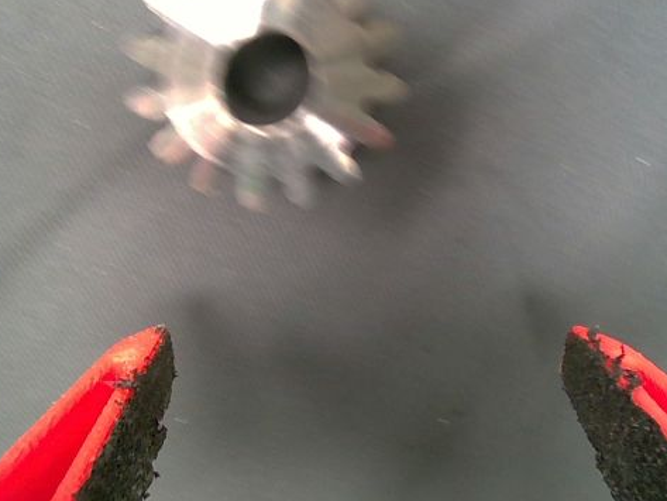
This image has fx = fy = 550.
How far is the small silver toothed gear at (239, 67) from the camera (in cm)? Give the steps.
Physical size: about 3.5 cm
Endpoints: (145, 67), (374, 67)
Apparent size = 374 - 145 = 229 px
Depth = focal length * physical size / apparent size = 550 * 3.5 / 229 = 8.4 cm
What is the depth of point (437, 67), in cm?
11.1
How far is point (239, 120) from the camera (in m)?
0.085
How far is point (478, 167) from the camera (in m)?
0.120
